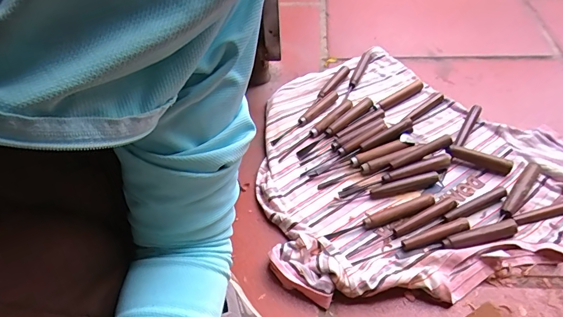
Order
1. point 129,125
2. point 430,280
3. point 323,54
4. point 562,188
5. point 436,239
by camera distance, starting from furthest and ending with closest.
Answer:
point 323,54 > point 562,188 > point 436,239 > point 430,280 > point 129,125

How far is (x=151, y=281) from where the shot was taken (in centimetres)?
23.5

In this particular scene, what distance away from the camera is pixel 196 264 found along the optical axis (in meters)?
0.245

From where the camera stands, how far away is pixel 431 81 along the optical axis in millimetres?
874

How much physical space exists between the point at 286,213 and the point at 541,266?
37.2 cm

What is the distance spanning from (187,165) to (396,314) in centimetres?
40.3

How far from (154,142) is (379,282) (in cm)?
38.4

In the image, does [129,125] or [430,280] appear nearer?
[129,125]

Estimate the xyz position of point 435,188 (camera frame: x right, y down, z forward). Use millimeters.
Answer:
(256, 50, 629)

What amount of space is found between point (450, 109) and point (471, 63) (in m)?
0.218

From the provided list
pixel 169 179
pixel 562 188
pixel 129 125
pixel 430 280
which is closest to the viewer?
pixel 129 125

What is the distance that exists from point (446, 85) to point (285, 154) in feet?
1.345

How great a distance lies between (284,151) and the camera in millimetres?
703

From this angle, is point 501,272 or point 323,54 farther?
point 323,54

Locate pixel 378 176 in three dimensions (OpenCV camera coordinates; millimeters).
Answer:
(164, 31, 644)

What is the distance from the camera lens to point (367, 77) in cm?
87.5

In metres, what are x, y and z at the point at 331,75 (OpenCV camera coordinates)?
(0.113, -0.185, 0.850)

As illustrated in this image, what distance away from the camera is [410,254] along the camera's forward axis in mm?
546

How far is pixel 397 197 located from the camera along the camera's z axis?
619mm

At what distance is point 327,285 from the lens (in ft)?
1.621

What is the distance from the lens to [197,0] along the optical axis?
145 millimetres

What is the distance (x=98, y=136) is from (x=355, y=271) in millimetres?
428

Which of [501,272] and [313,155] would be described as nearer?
[501,272]
